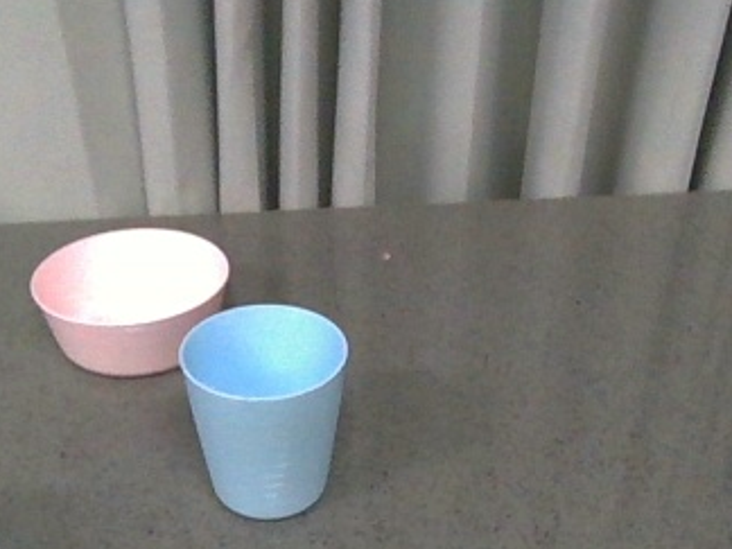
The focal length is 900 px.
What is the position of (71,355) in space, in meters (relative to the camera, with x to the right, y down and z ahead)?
(-0.176, 0.049, 0.526)

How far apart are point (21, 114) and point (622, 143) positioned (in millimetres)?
476

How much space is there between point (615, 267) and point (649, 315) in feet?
0.216

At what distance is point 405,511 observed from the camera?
1.406 ft

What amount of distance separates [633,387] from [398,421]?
0.142 metres

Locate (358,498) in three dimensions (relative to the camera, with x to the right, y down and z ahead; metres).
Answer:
(-0.004, 0.110, 0.435)

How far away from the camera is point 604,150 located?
0.765m

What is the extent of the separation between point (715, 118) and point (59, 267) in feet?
1.708

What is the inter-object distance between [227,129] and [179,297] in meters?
0.168

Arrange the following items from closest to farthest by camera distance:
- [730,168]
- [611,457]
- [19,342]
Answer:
[611,457] < [19,342] < [730,168]

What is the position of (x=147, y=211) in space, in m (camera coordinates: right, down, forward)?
(-0.176, -0.050, 0.724)

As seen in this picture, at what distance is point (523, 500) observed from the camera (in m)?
0.438

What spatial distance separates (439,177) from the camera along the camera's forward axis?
75.9 centimetres

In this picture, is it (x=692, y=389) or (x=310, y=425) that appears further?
(x=692, y=389)

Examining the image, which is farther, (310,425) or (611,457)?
(611,457)

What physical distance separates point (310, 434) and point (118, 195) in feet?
1.267

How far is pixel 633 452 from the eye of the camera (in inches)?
18.65

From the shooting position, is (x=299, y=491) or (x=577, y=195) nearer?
(x=299, y=491)

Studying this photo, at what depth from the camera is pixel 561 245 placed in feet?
2.263

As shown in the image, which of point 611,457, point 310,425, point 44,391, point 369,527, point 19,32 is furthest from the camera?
point 19,32

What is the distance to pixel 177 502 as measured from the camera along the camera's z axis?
0.428 metres

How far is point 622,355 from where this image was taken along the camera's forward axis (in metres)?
0.555

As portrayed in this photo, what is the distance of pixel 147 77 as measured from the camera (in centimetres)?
66.1
